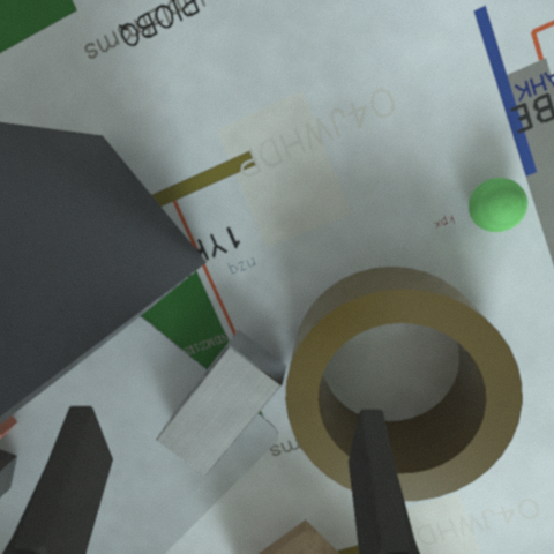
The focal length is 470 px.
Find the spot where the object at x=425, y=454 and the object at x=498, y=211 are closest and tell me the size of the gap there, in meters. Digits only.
0.032

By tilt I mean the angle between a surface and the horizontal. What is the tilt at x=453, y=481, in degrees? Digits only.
0

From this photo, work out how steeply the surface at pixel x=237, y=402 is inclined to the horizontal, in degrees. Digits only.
0

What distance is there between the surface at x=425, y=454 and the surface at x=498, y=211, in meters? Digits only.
0.123

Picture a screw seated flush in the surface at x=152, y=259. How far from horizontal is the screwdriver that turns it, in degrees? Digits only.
0

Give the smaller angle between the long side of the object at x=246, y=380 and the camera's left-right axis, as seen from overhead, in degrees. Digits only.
53

